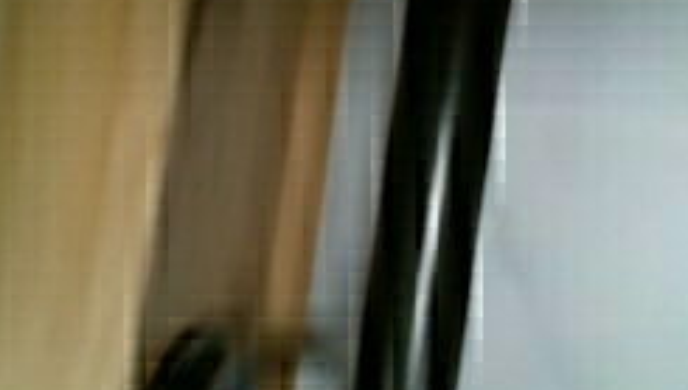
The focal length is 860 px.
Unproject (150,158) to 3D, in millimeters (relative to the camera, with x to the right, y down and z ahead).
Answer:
(-30, -6, 137)

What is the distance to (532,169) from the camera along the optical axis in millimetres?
253

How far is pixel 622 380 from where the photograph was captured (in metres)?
0.250

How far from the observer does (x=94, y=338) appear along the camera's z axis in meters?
0.141

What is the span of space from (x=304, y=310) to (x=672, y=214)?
11.0 centimetres

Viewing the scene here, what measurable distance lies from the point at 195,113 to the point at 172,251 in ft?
0.086

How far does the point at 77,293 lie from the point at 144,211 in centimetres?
1.7

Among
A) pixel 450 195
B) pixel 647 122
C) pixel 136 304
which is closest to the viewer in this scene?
pixel 136 304

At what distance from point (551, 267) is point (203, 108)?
0.127 m

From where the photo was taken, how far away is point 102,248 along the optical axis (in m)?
0.140

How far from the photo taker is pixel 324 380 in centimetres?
26.5

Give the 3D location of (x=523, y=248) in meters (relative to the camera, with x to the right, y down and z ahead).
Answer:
(0.053, 0.016, 0.254)

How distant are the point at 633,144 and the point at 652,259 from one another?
0.033 m

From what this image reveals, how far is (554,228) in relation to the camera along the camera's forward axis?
0.827ft

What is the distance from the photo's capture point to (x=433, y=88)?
168mm

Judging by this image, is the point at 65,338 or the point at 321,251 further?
the point at 321,251

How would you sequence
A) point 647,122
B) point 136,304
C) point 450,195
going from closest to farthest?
point 136,304
point 450,195
point 647,122

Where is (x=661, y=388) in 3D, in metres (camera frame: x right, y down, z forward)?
(0.090, 0.055, 0.247)

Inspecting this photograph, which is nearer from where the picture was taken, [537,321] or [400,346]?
[400,346]

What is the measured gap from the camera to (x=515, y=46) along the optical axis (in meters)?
0.252

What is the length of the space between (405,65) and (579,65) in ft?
0.316

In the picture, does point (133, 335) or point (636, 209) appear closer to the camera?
point (133, 335)

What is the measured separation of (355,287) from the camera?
262 millimetres
